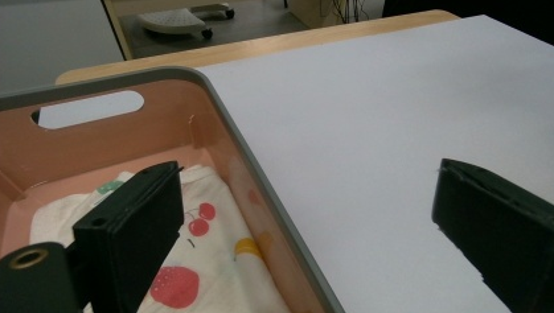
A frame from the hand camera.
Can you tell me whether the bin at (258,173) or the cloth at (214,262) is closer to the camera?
bin

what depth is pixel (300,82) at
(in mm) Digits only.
400

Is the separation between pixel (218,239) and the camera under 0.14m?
no

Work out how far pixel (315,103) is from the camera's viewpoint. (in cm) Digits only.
36.9

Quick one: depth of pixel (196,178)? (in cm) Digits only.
24.3

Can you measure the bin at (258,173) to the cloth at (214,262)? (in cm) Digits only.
8.2

